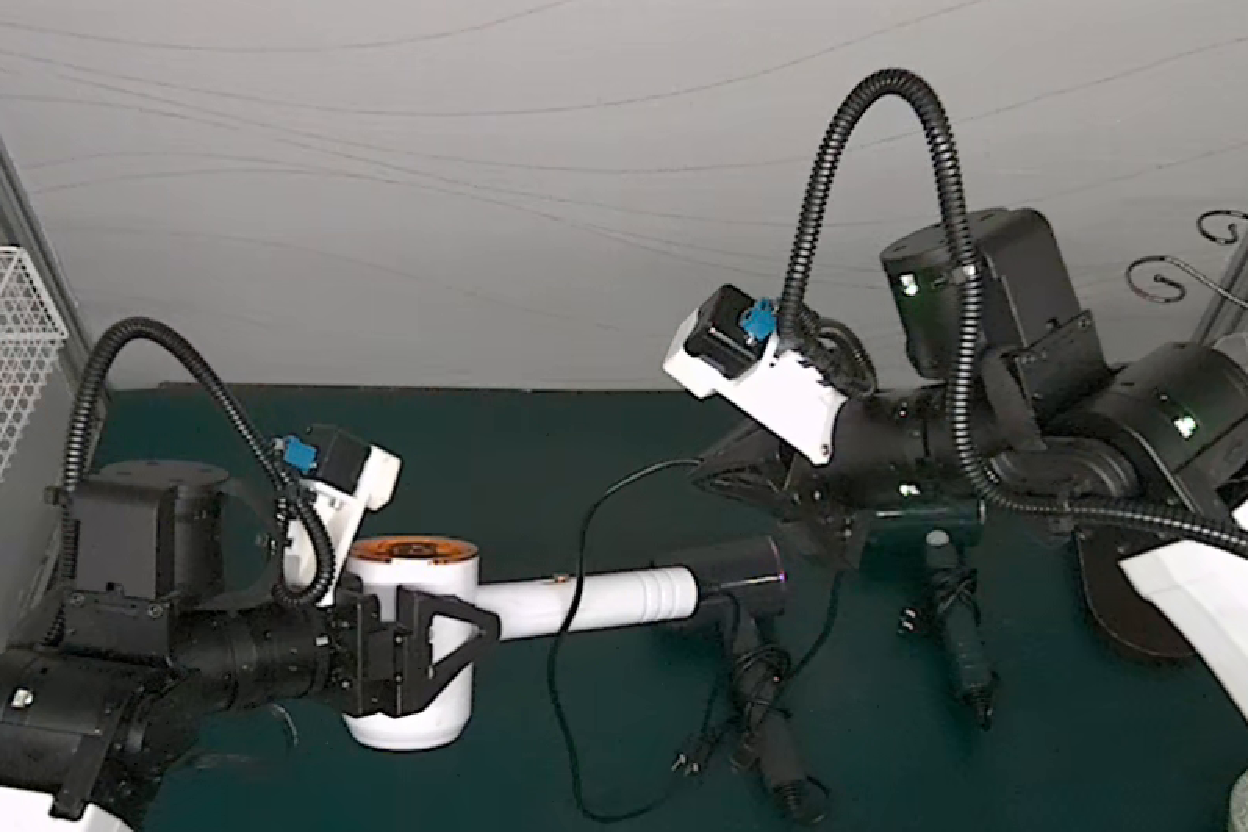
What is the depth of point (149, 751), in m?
0.475
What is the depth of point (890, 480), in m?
0.541
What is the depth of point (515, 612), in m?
0.684
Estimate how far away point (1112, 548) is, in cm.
45.5
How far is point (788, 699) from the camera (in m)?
0.989
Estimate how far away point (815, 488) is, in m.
0.559
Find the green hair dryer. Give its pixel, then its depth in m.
(979, 665), 0.992 m
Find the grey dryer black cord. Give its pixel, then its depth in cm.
(684, 760), 95.5 cm
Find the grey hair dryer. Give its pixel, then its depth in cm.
(759, 662), 97.8 cm
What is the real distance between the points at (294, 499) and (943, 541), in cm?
67.4
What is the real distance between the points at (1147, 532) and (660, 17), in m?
0.669
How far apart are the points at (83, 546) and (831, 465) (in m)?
0.348
